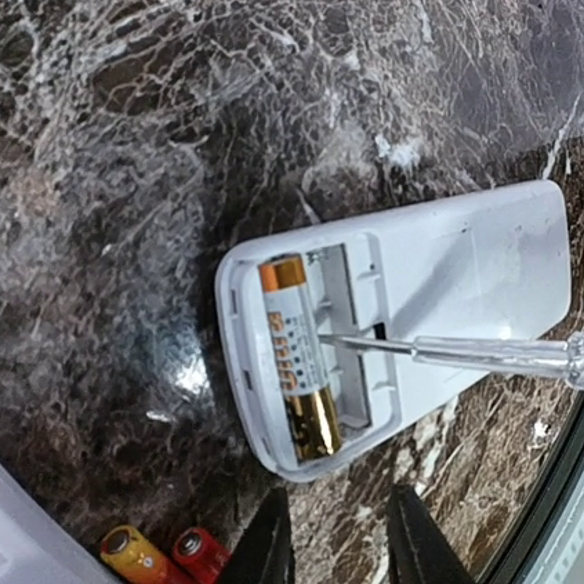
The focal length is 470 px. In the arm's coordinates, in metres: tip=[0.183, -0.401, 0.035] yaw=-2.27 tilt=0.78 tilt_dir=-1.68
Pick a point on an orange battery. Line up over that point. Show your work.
Orange battery: at (126, 550)
Where the gripper would land: (287, 471)
Error right in the image ≈ -0.044 m
Error up in the image ≈ -0.005 m
Image right, in the arm's axes = (cos(yaw), sin(yaw)) = (cos(-2.27), sin(-2.27)) = (-0.644, -0.765)
Image up, in the arm's axes = (-sin(yaw), cos(yaw)) = (0.765, -0.644)
Move = error right × image right + error up × image up = -0.044 × (-0.644, -0.765) + (-0.005) × (0.765, -0.644) = (0.025, 0.037) m
New position = tip + move = (0.183, -0.401) + (0.025, 0.037) = (0.208, -0.364) m
Length of the move = √(0.025² + 0.037²) = 0.045 m
Lined up to begin with (within 0.02 m)? 0.045 ≥ 0.02, so no
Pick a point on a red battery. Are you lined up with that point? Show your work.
Red battery: at (199, 555)
Where the gripper would land: (287, 471)
Error right in the image ≈ -0.028 m
Error up in the image ≈ -0.012 m
Image right, in the arm's axes = (cos(yaw), sin(yaw)) = (cos(-2.27), sin(-2.27)) = (-0.644, -0.765)
Image up, in the arm's axes = (-sin(yaw), cos(yaw)) = (0.765, -0.644)
Move = error right × image right + error up × image up = -0.028 × (-0.644, -0.765) + (-0.012) × (0.765, -0.644) = (0.009, 0.029) m
New position = tip + move = (0.183, -0.401) + (0.009, 0.029) = (0.192, -0.372) m
Length of the move = √(0.009² + 0.029²) = 0.030 m
Lined up (within 0.02 m)? 0.030 ≥ 0.02, so no
